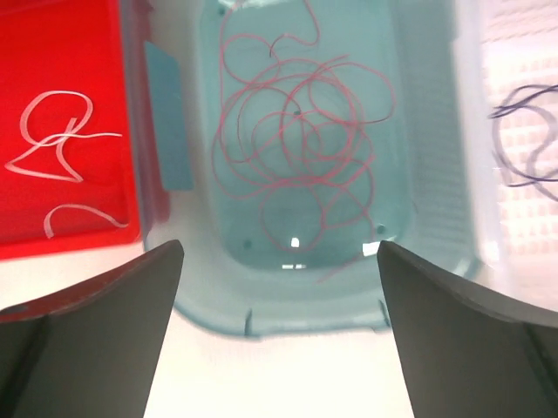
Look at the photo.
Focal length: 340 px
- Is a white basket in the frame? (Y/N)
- Y
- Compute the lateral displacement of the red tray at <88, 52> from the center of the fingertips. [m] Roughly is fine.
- Roughly 0.21 meters to the left for the red tray at <88, 52>.
